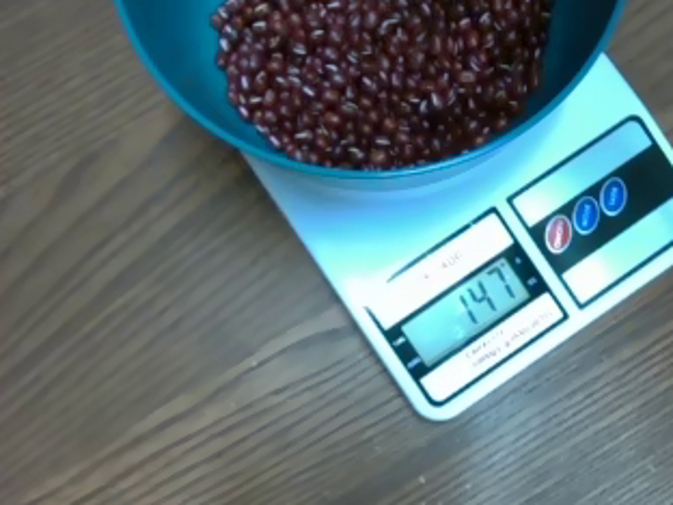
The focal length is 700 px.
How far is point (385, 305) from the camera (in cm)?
28.7
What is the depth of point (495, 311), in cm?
29.0
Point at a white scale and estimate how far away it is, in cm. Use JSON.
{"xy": [479, 260], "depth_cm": 29.0}
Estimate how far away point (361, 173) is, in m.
0.208
